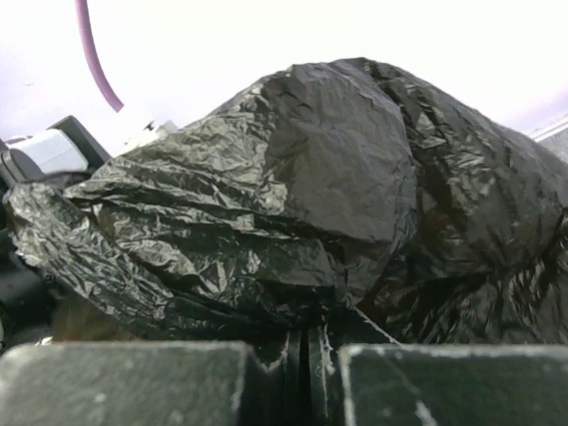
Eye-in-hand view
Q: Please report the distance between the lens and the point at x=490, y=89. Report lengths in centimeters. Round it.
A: 73 cm
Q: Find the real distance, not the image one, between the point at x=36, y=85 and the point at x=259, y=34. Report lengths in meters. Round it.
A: 0.31 m
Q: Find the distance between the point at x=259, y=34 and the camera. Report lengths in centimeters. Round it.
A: 62 cm
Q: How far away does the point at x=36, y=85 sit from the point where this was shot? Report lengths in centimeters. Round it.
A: 59 cm
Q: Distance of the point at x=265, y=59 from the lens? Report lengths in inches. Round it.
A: 25 in
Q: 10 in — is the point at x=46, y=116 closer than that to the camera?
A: no
